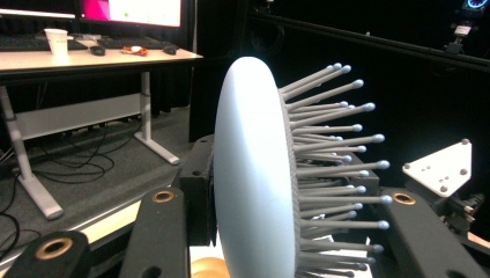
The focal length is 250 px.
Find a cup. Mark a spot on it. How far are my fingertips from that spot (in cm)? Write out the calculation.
Where the fingertips would meet: at (266, 155), depth ≈ 11.4 cm
Cup: at (57, 35), depth ≈ 99.7 cm
Forward = object depth − fingertip depth = 99.7 − 11.4 = 88.3 cm
Right of the fingertips ≈ -76.3 cm
Down from the fingertips ≈ -42.3 cm
Straight-line distance = √(forward² + right² + down²) = √(88.3² + (-76.3)² + (-42.3)²) = 124.1 cm
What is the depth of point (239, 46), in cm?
145.2
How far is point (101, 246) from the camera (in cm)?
6.4
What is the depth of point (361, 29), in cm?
115.3
